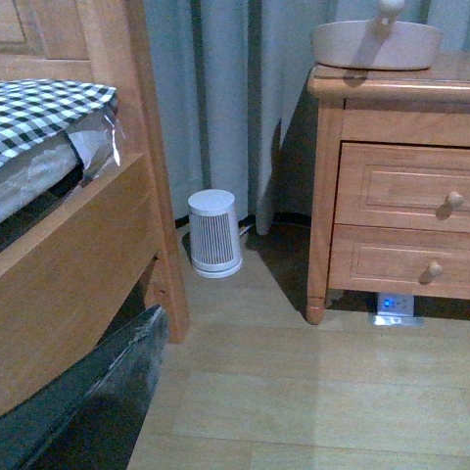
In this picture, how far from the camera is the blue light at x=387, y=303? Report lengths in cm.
87.8 cm.
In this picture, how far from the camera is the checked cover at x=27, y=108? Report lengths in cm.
40.7 cm.
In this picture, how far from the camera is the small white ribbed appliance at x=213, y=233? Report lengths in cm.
91.9 cm.
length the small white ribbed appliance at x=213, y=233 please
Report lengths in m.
0.221 m.
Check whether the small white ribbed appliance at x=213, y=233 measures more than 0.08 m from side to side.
Yes.
